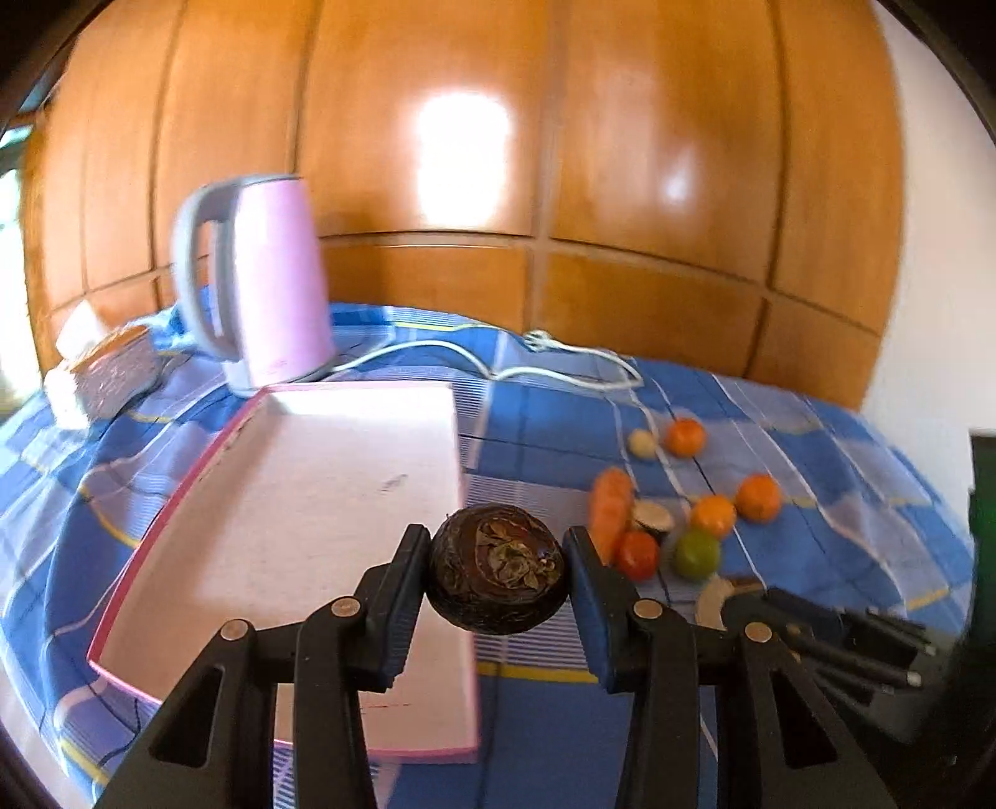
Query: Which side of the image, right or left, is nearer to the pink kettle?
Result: Left
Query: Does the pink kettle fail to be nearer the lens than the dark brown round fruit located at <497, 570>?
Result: Yes
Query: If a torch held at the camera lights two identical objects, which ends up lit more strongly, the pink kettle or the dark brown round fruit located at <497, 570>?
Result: The dark brown round fruit
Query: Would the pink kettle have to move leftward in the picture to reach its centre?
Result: No
